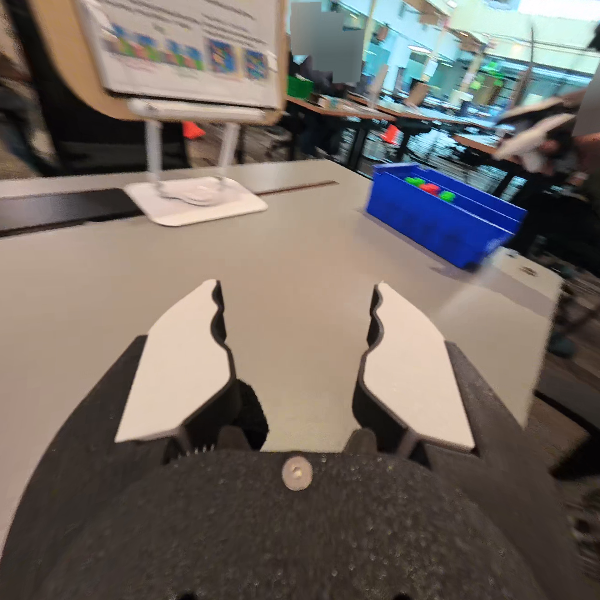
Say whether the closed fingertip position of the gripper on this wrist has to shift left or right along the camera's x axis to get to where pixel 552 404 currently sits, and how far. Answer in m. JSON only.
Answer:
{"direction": "right", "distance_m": 0.386}

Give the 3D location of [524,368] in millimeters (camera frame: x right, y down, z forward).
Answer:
(310, 95, 348)

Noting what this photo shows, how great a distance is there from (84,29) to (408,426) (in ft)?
1.502

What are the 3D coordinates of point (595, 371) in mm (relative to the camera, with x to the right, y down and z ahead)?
(1771, 430, 1510)

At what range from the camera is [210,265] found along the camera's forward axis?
371 mm

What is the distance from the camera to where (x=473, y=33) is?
16.300 feet

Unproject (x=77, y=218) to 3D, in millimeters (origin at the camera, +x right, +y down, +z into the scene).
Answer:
(-339, -124, 384)

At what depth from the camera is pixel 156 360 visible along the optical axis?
0.254 feet

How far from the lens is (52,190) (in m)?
0.425

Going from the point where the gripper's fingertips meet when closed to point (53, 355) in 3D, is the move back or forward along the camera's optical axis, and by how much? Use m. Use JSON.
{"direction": "forward", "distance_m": 0.092}

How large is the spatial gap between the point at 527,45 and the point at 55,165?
24.786ft

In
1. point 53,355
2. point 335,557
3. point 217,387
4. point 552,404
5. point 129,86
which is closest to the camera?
point 335,557

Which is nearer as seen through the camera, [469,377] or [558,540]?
[558,540]

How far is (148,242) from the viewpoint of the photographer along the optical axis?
379 millimetres

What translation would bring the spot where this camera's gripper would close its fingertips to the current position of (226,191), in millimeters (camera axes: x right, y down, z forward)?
(-159, -227, 406)

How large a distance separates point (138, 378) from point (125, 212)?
0.461m

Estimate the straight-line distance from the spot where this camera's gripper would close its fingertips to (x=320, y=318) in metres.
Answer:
0.201

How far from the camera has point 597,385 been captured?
4.683 ft

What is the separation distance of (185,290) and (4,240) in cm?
23.9

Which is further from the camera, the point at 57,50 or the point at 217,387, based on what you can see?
the point at 57,50

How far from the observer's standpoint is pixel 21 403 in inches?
8.02

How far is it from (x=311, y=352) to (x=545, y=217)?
6.910 ft

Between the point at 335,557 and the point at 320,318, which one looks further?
the point at 320,318

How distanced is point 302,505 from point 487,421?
51 mm

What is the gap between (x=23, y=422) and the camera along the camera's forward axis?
0.640ft

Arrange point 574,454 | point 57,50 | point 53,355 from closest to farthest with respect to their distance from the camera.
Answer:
point 53,355 → point 57,50 → point 574,454

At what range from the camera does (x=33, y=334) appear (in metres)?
0.245
